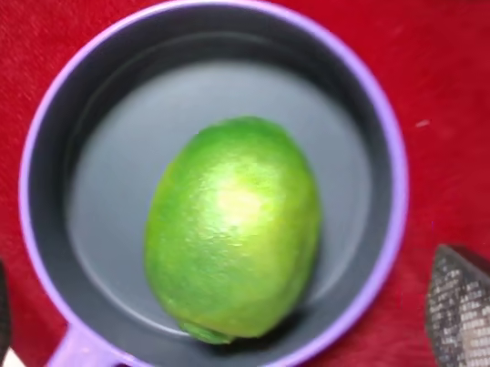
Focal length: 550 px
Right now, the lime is 6.6 cm from the gripper tips.
